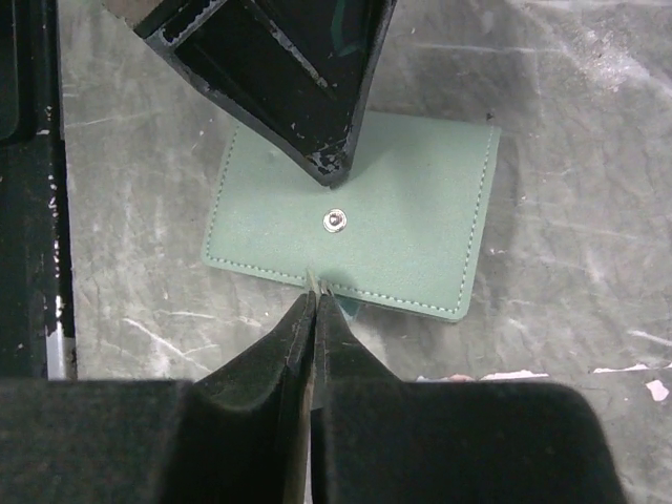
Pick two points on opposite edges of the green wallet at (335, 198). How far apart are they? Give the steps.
Real size ≈ 10.6 cm
Opposite edges: (219, 176), (483, 226)
Size in the image = √((483 - 219)² + (226 - 176)²) = 269 px
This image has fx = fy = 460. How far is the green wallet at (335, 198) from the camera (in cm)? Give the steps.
Distance from the camera = focal length · real size / size in the image = 460 · 10.6 / 269 = 18.1 cm
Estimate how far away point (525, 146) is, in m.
0.182
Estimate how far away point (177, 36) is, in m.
0.101
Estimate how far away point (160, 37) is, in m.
0.101
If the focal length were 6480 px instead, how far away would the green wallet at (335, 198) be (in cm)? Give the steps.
Distance from the camera = focal length · real size / size in the image = 6480 · 10.6 / 269 = 255.3 cm
